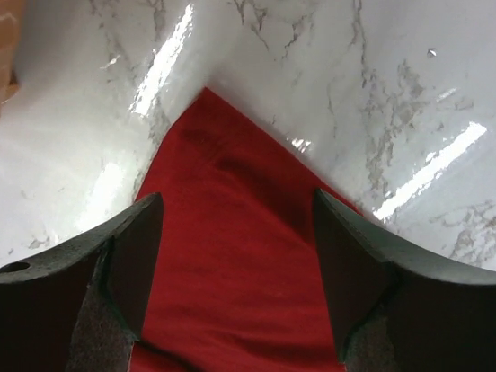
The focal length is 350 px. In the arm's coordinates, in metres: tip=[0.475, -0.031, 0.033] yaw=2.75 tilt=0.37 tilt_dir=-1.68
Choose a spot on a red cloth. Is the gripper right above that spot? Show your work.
Red cloth: at (237, 304)
Spot straight below the gripper: (238, 185)
Offset right in the picture ≈ -0.002 m
Offset up in the picture ≈ -0.086 m
Picture right, in the arm's axes = (cos(yaw), sin(yaw)) = (cos(2.75), sin(2.75)) = (-0.924, 0.382)
Picture up, in the arm's axes = (-sin(yaw), cos(yaw)) = (-0.382, -0.924)
Move = offset right * picture right + offset up * picture up = -0.002 * (-0.924, 0.382) + (-0.086) * (-0.382, -0.924) = (0.035, 0.079) m
Goal = tip + move = (0.475, -0.031) + (0.035, 0.079) = (0.510, 0.048) m
Distance to move = sqrt(0.035^2 + 0.079^2) = 0.086 m
Lined up (within 0.02 m)? 0.086 >= 0.02, so no
